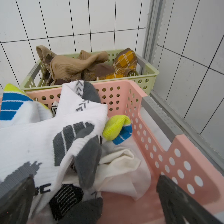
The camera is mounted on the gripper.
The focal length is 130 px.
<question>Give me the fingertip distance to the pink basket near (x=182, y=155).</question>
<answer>approx. 10.4 cm</answer>
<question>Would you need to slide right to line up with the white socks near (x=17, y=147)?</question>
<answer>no</answer>
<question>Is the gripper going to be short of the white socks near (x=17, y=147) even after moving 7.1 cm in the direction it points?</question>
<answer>no</answer>
